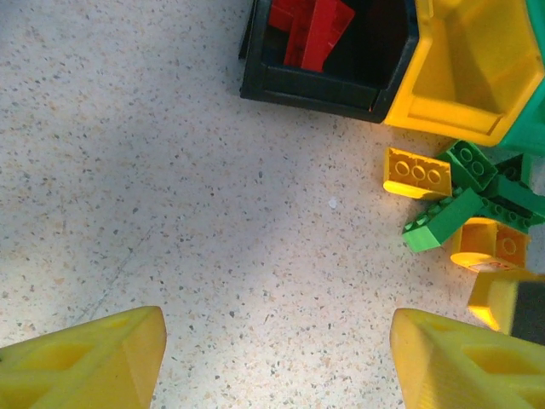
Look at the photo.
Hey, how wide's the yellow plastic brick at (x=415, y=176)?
roughly 37 mm

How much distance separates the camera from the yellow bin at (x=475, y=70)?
roughly 324 mm

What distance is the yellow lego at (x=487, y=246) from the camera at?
roughly 258 mm

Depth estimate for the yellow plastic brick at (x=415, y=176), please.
roughly 276 mm

